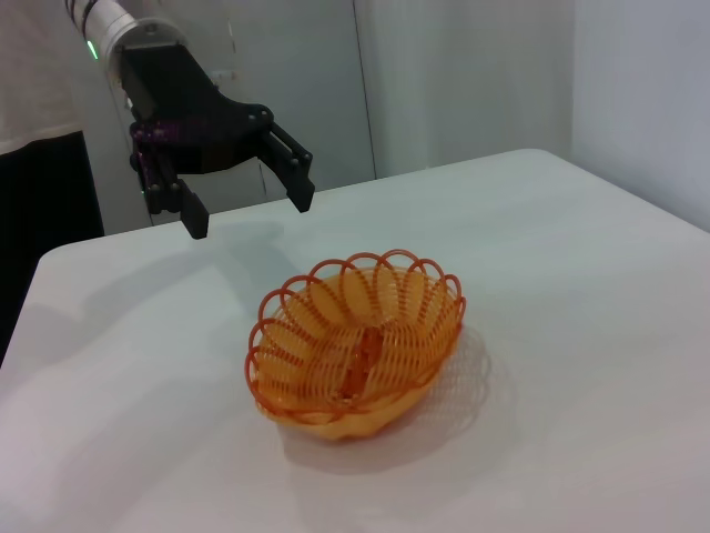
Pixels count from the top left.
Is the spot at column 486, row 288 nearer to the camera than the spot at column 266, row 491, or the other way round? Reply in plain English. The spot at column 266, row 491, I think.
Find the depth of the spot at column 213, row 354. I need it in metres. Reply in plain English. I'd estimate 0.512 m.
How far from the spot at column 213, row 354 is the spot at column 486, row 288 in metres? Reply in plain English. Best guess: 0.227 m.
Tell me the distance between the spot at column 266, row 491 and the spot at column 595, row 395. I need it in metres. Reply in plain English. Approximately 0.213 m.
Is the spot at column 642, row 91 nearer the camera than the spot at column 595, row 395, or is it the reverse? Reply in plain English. Closer: the spot at column 595, row 395
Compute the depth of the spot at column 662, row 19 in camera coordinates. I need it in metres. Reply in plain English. About 0.648 m from the camera.
